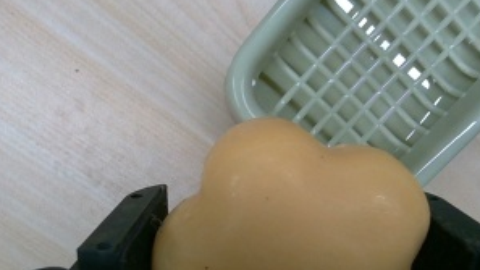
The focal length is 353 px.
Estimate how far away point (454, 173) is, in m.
0.167
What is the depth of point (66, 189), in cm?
16.2
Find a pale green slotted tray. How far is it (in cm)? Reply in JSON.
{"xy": [406, 67], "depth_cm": 14.6}
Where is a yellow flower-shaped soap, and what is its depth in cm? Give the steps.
Pixel: (293, 251)
Endpoints: (155, 241), (411, 262)
Apparent span = √((411 - 155)² + (262 - 241)²) = 257 px
True span ≈ 5.6 cm
Depth = focal length · true span / apparent span = 353 · 5.6 / 257 = 7.7 cm
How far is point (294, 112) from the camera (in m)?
0.152
